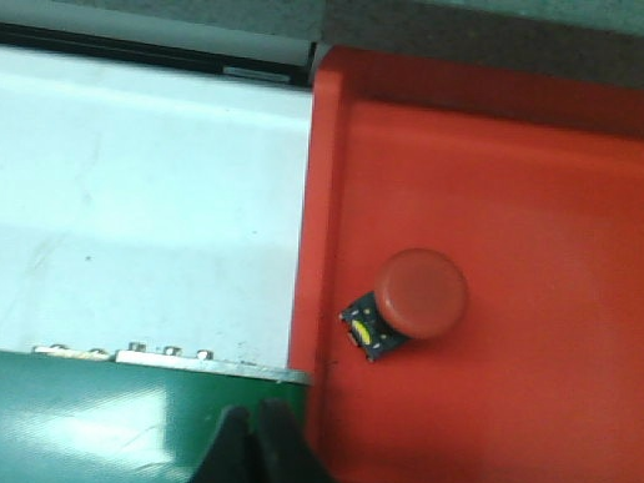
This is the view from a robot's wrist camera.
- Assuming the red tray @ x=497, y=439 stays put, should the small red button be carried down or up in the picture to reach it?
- Down.
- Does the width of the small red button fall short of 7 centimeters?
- Yes.
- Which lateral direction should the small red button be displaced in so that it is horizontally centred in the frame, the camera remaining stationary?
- Left.
